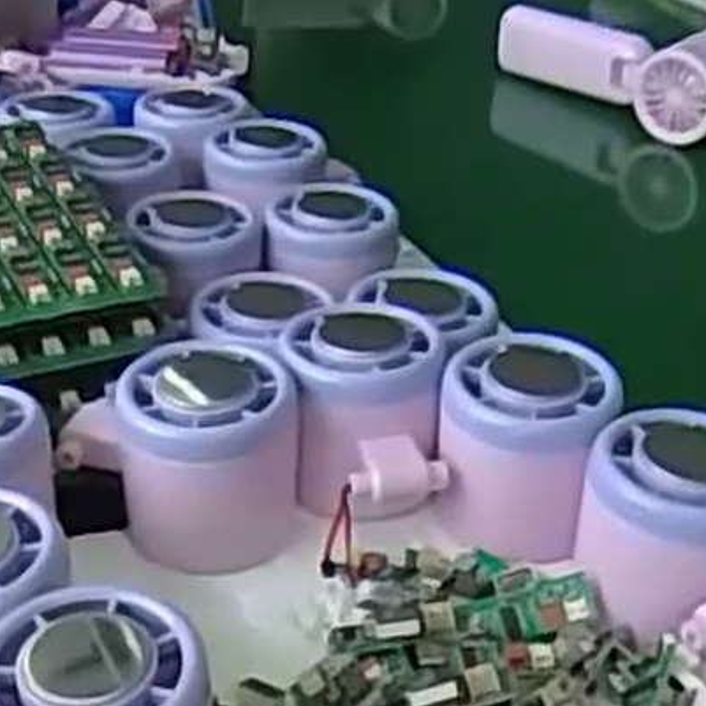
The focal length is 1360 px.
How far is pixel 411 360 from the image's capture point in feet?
1.413

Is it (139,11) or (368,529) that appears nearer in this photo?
(368,529)

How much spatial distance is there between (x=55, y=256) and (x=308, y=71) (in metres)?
0.637

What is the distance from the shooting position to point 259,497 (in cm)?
44.7

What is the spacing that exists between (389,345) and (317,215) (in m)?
0.132

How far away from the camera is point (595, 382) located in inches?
16.56

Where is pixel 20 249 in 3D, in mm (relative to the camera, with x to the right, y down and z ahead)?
(-117, -36, 473)

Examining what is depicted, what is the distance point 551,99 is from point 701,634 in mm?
522

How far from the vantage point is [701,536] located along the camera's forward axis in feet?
1.242

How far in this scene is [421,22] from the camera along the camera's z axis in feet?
3.551

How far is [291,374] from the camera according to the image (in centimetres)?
42.6

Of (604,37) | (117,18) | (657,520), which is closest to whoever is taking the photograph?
(657,520)

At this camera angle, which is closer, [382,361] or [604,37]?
[382,361]

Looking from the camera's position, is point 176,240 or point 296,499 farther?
point 176,240

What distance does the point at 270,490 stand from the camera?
0.446 metres

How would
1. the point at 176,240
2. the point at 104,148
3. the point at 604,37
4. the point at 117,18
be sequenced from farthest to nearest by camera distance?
1. the point at 604,37
2. the point at 117,18
3. the point at 104,148
4. the point at 176,240

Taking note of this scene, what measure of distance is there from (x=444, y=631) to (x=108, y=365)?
0.490 ft

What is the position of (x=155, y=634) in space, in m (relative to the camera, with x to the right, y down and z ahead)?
(-0.047, 0.068, 0.322)

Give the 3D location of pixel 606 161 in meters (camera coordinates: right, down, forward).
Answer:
(0.150, -0.113, 0.813)

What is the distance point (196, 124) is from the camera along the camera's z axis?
62.5 centimetres

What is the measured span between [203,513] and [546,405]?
118 millimetres

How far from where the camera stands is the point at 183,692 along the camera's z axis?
31.0cm

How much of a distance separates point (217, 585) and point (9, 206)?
175mm
